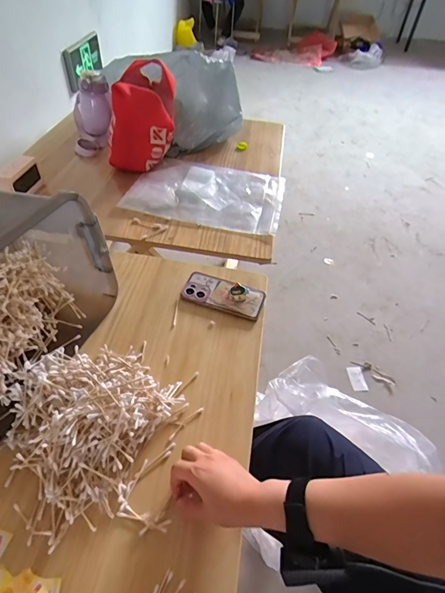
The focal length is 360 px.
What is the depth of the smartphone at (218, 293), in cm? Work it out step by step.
Edge pixels: (184, 284), (262, 307)
Real size across the view ≈ 16.4 cm
Apparent size = sqrt((262 - 184)^2 + (307 - 284)^2) = 81 px
Distance = focal length * real size / apparent size = 360 * 16.4 / 81 = 72.9 cm
